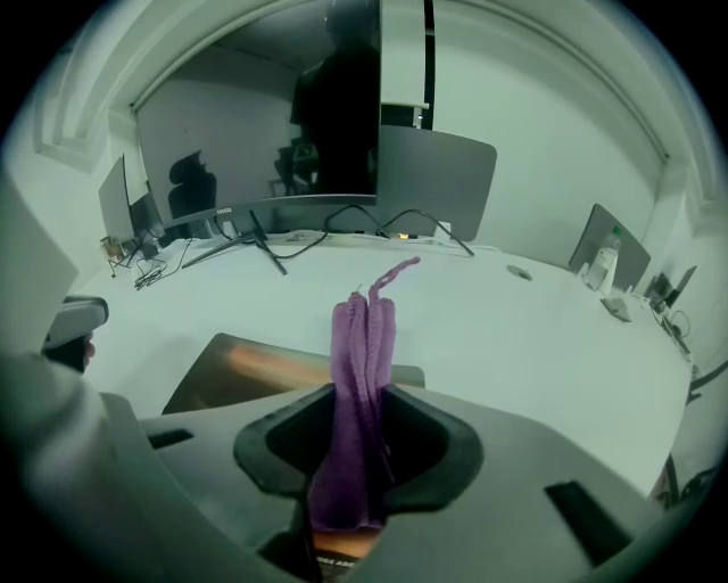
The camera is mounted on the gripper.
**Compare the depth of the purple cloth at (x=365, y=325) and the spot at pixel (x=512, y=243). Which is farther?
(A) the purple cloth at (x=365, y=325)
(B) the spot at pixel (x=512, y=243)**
B

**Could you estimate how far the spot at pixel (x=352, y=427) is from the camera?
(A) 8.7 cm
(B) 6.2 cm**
A

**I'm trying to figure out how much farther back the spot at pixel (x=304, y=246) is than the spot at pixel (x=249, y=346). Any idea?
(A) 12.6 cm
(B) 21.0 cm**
B

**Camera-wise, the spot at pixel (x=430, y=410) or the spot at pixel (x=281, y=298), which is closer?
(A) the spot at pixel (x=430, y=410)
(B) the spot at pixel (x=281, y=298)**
A

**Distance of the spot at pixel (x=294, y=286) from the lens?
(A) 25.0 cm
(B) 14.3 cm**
A

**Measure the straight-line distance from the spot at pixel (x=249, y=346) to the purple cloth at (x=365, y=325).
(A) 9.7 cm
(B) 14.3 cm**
B

